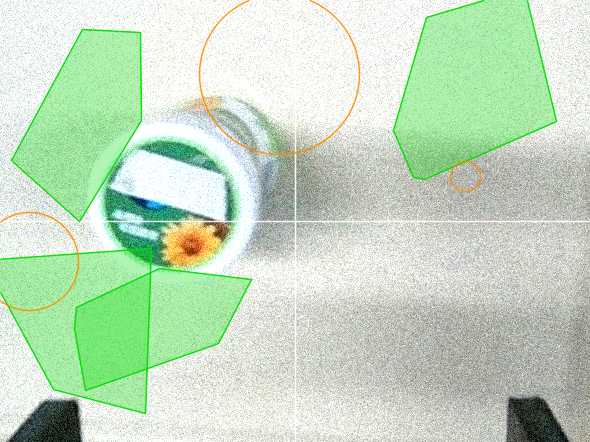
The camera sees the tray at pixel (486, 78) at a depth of 0.298 m.
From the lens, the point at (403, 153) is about 0.310 m away.
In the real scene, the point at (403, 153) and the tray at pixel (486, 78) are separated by 0.047 m, point to point.
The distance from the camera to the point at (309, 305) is 0.335 m.
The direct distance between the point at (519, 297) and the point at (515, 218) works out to 0.037 m.
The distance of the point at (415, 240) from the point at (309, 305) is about 0.056 m.
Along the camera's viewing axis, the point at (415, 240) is 0.321 m out.
